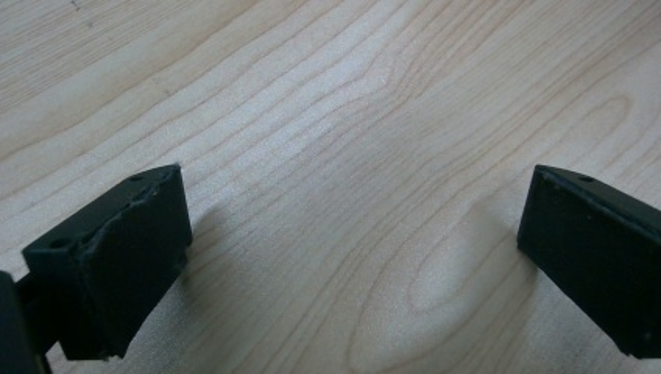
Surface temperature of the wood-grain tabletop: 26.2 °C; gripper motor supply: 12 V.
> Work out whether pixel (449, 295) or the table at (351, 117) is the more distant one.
The table at (351, 117).
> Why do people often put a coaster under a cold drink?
A coaster keeps moisture from the glass from marking the furniture.
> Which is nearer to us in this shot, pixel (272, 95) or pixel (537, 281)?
Pixel (537, 281).
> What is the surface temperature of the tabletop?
26.2 °C
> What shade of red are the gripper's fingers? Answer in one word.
Black
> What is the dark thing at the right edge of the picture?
A gripper finger
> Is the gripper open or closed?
The gripper is open, with a wide gap between its two fingers.
